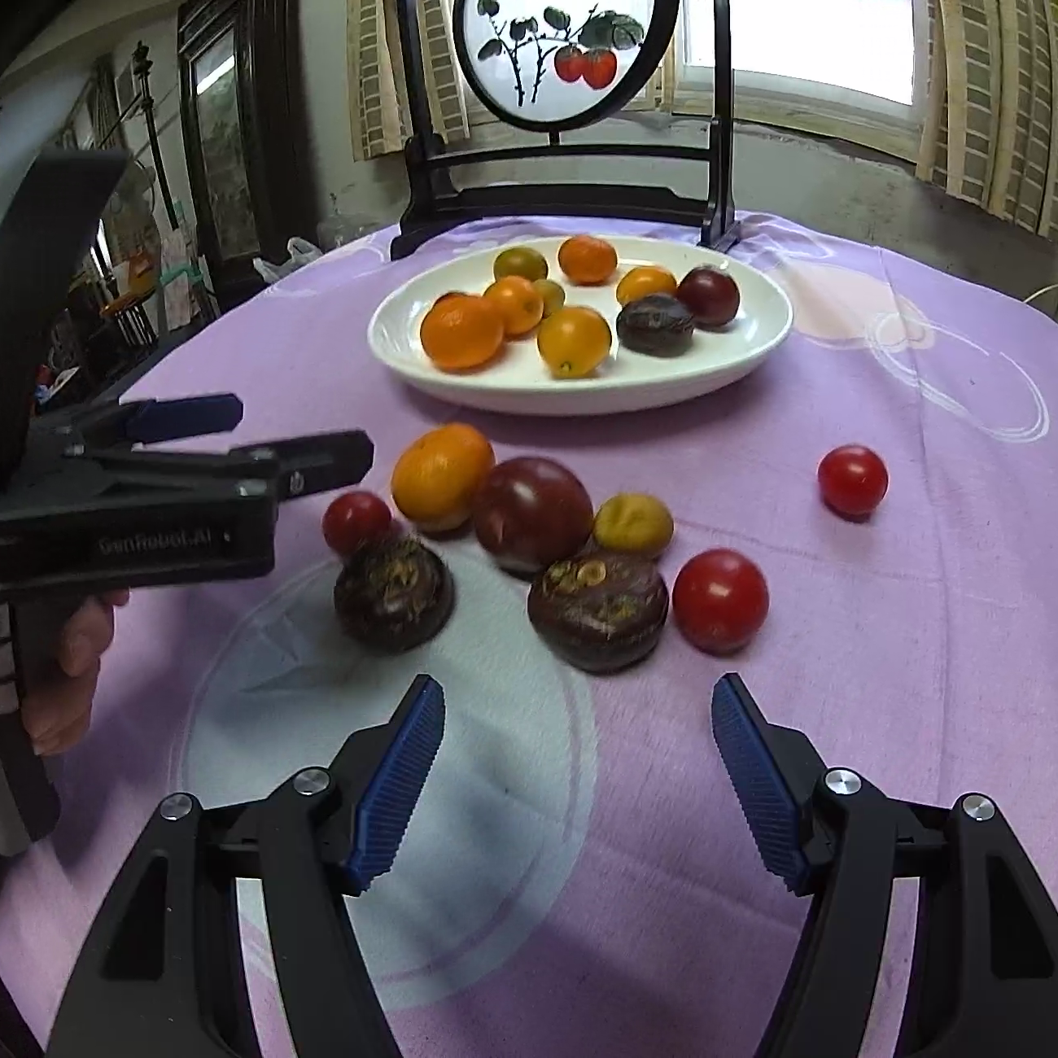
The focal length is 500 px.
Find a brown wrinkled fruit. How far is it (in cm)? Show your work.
Position in the image: (597, 608)
Opposite edges: (537, 632), (667, 589)
Apparent span = √((667 − 537)² + (632 − 589)²) = 137 px
Real span ≈ 4.1 cm
Depth = focal length × real span ÷ apparent span = 500 × 4.1 ÷ 137 = 15.0 cm
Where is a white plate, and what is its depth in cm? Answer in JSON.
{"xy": [628, 380], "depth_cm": 19.1}
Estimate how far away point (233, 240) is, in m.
1.148
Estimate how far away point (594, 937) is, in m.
0.103
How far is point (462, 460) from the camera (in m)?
0.174
